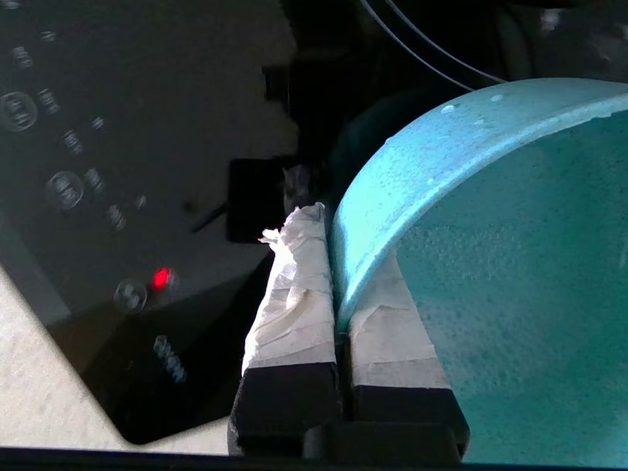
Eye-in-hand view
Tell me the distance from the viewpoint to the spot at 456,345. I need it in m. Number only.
0.184
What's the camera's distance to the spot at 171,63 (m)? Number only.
0.159
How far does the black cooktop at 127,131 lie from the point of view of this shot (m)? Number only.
0.162
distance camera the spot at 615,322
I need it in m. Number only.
0.173
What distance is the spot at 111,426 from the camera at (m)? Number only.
0.192
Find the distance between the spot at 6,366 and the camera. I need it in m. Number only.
0.182
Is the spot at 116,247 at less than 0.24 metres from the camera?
Yes
